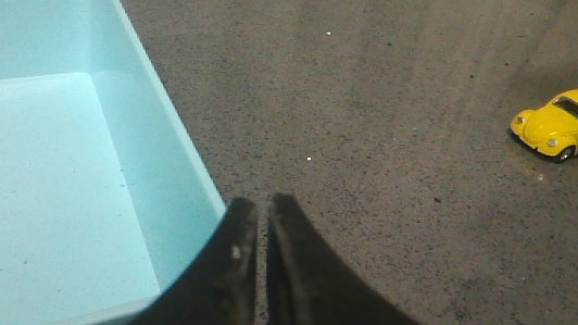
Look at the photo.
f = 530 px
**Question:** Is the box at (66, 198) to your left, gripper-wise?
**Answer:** Yes.

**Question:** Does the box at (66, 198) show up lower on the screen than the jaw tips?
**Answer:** No.

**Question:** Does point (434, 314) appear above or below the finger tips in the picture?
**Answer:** Below.

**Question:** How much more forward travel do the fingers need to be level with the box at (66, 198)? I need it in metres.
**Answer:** 0.189 metres.

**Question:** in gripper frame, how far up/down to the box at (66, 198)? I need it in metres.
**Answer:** Down 0.092 metres.

